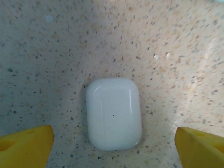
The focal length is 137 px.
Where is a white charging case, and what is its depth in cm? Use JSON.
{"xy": [113, 113], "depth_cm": 11.2}
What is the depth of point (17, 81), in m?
0.133
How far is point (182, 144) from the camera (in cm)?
8.4
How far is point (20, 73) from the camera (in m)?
0.133
